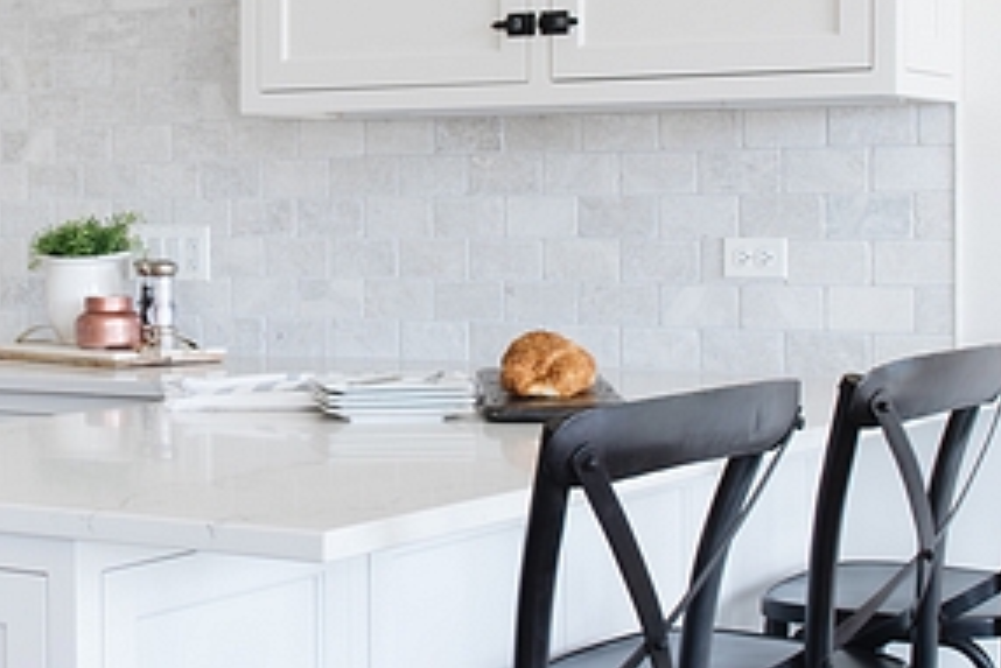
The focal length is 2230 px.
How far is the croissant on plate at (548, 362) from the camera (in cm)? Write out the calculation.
Opposite edges: (497, 367), (598, 367)
Actual size: about 13.5 cm
Apparent size = 598 - 497 = 101 px
Depth = focal length * actual size / apparent size = 2230 * 13.5 / 101 = 298.1 cm
